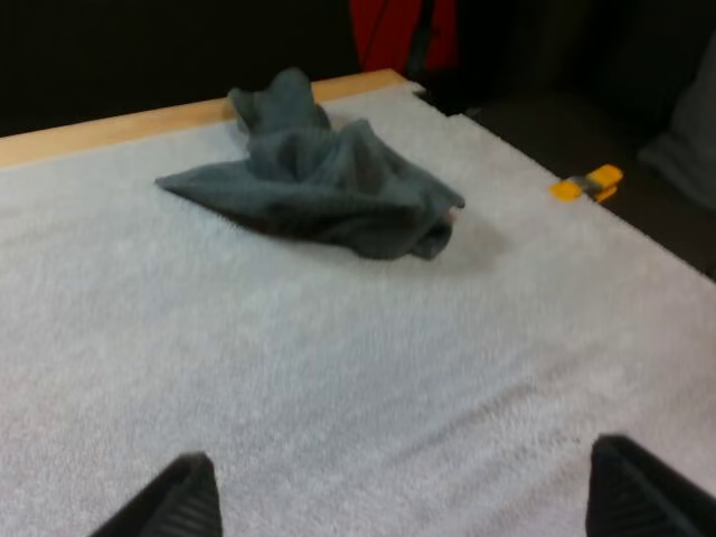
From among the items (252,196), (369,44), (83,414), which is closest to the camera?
(83,414)

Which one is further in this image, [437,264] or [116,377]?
[437,264]

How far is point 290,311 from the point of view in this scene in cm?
44.0

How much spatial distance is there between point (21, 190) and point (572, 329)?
39.7 centimetres

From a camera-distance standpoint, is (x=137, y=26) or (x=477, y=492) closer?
(x=477, y=492)

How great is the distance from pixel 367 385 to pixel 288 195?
0.16m

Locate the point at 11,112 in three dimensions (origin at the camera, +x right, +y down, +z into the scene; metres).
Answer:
(-0.326, -0.151, 0.616)

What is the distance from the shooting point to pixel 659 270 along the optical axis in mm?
575

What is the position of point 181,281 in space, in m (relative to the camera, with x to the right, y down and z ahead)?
(-0.124, 0.001, 0.439)

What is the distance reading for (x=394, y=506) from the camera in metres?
0.35

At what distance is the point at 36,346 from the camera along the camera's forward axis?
381mm

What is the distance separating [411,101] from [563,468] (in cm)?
45.6

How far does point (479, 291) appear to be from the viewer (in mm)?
504

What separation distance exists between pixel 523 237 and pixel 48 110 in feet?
1.47

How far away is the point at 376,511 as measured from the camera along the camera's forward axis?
0.35m

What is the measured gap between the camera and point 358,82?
0.73 metres

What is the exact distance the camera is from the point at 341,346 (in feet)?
1.40

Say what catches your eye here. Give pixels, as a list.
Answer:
- towel [326,185]
